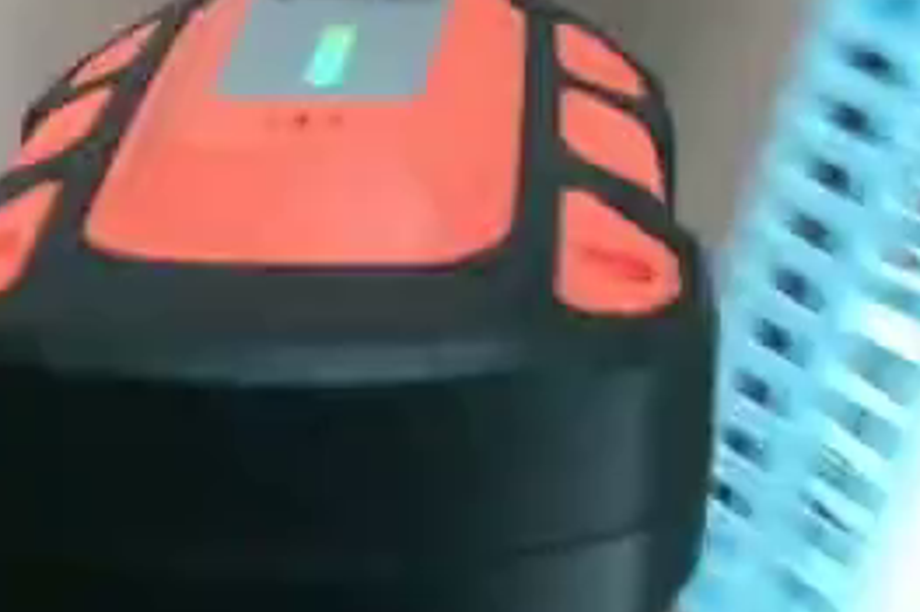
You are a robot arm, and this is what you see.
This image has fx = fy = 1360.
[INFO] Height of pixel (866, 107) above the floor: 6 cm
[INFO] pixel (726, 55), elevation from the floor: 0 cm
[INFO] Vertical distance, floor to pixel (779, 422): 8 cm
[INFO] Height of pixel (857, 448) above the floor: 12 cm
